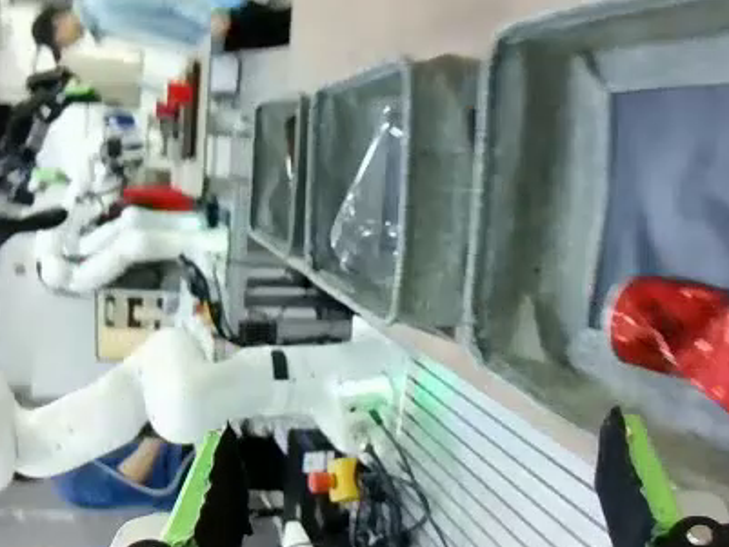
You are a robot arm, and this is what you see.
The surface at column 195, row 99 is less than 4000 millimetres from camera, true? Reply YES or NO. YES.
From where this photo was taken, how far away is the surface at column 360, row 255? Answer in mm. About 723 millimetres.
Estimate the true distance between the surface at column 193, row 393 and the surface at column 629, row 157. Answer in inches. About 30.0 inches.
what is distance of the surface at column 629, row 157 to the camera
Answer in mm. About 390 millimetres.
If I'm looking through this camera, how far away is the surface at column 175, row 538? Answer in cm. About 9.7 centimetres.
